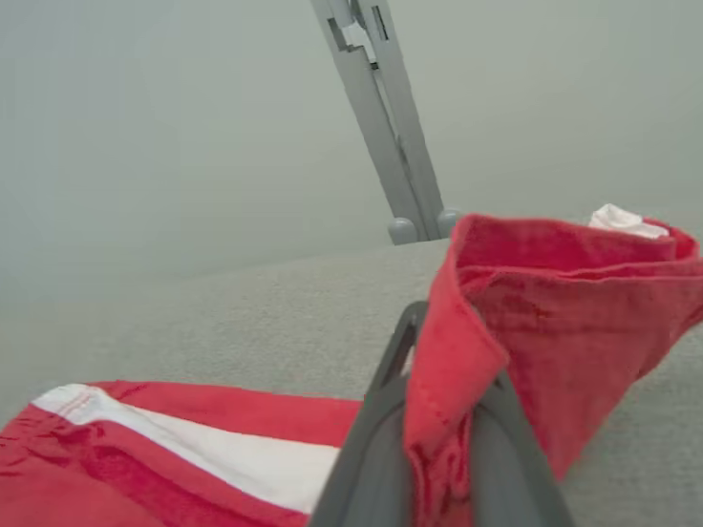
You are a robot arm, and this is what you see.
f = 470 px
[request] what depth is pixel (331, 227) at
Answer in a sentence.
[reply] Measured from the camera, pixel (331, 227) is 71.4cm away.
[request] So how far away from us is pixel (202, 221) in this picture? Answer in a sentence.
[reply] By my estimate, pixel (202, 221) is 76.6cm from the camera.
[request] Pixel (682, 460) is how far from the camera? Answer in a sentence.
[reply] The distance from the camera to pixel (682, 460) is 15.3cm.
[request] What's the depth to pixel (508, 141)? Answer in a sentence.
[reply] From the viewpoint of this photo, pixel (508, 141) is 57.0cm away.
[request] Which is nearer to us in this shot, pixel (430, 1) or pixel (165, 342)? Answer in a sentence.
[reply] In the depth comparison of pixel (430, 1) and pixel (165, 342), the closer one is pixel (165, 342).
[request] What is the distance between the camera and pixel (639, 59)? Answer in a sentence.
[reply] The depth of pixel (639, 59) is 47.8cm.
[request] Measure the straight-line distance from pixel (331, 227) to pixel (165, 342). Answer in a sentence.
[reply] The segment joining pixel (331, 227) and pixel (165, 342) has a length of 39.4cm.
